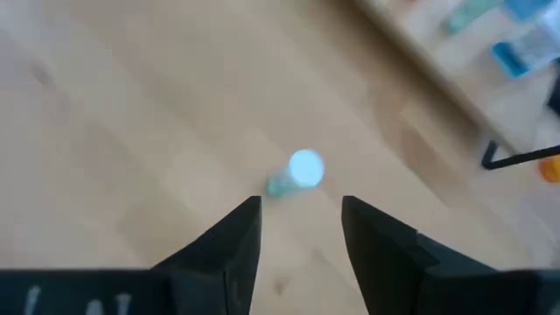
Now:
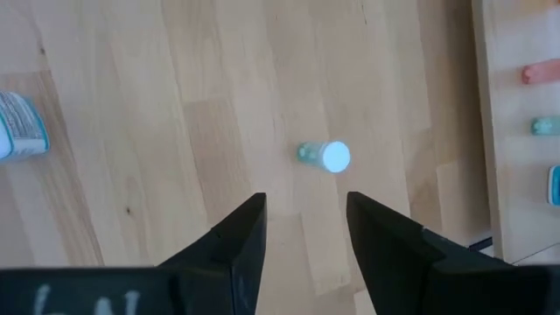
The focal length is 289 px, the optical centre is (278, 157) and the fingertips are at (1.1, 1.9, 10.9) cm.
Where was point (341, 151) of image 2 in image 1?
[308, 158]
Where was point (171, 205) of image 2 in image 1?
out of view
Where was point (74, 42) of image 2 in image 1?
out of view
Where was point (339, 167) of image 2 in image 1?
[316, 176]
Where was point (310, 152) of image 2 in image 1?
[279, 183]
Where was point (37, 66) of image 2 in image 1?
out of view
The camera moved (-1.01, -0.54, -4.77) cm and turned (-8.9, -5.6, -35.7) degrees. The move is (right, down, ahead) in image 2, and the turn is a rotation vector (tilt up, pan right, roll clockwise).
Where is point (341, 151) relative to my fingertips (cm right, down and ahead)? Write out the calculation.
Same point in image 1: (308, 158)
Lens distortion: small
Corrected for the turn = (308, 158) rotated by (8.9, 5.6, 35.7) degrees = (343, 142)
Parallax in y = 142 - 151 = -9 px, too small to triangulate
Depth by eye ≈ 24.5 cm
Right of the camera = (x - centre x) · depth / focal length = (341 - 278) · 24.5 / 289 = 5.3 cm
Down from the camera = (y - centre y) · depth / focal length = (151 - 157) · 24.5 / 289 = -0.5 cm
From the fingertips = (right, down, depth) - fingertips = (5.3, -0.5, 24.5) - (1.1, 1.9, 10.9) = (4.2, -2.4, 13.6) cm
Between the fingers? no
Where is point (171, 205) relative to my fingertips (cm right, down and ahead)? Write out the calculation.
Same point in image 1: out of view, so can't triangulate
Depth by eye ≈ 26.5 cm
Right of the camera = (x - centre x) · depth / focal length = (171 - 278) · 26.5 / 289 = -9.8 cm
Down from the camera = (y - centre y) · depth / focal length = (205 - 157) · 26.5 / 289 = 4.4 cm
From the fingertips = (right, down, depth) - fingertips = (-9.8, 4.4, 26.5) - (1.1, 1.9, 10.9) = (-10.9, 2.5, 15.6) cm
Between the fingers? no
